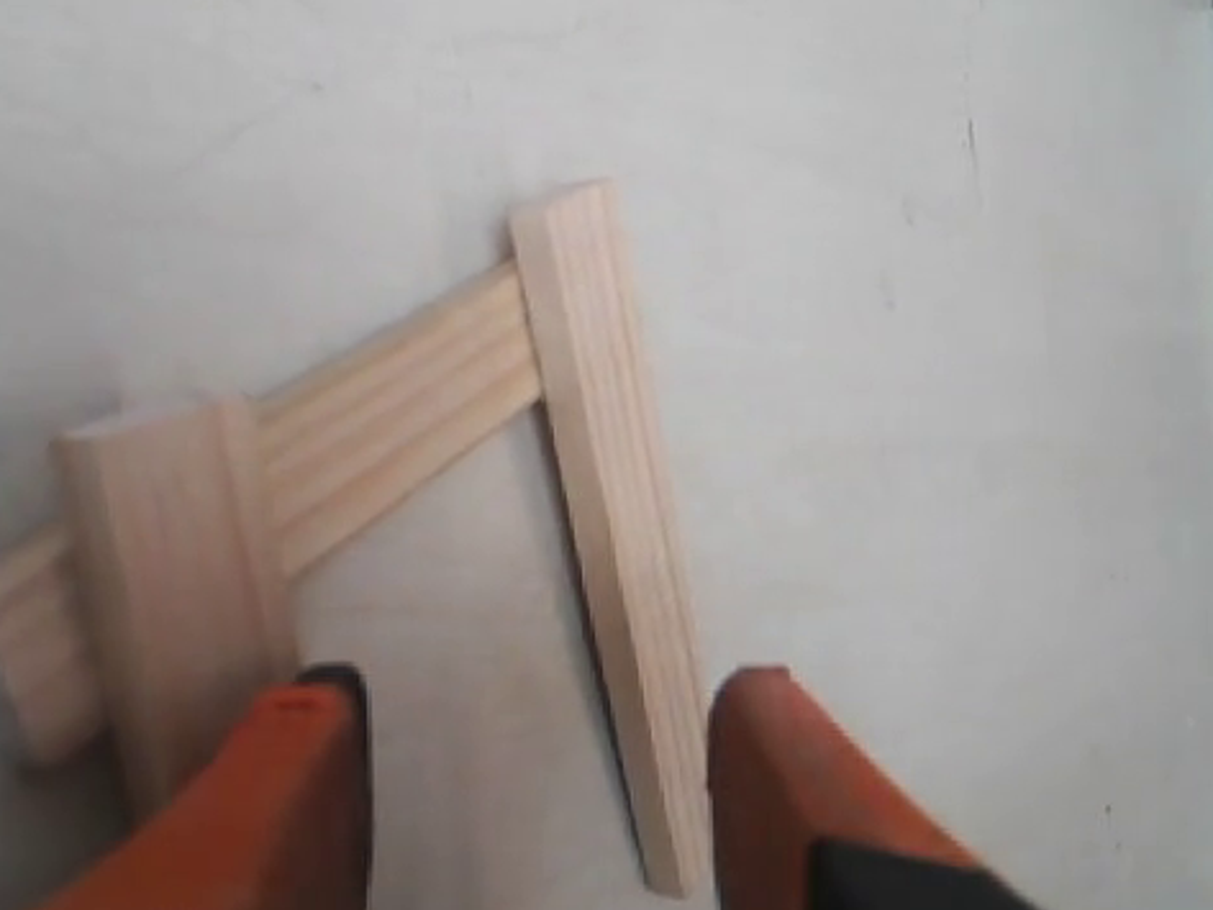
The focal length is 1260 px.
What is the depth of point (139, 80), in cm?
13.5
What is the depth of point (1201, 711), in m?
0.57
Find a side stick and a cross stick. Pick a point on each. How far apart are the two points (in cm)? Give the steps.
Side stick: at (619, 529), depth ~ 18.7 cm
Cross stick: at (393, 413), depth ~ 15.7 cm
Gap in the image plane ~ 3.5 cm
Depth gap = 18.7 - 15.7 = 3.0 cm
Distance = sqrt(gap in the image plane**2 + depth gap**2) = sqrt(3.5**2 + 3.0**2) = 4.6 cm
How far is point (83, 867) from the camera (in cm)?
12.3
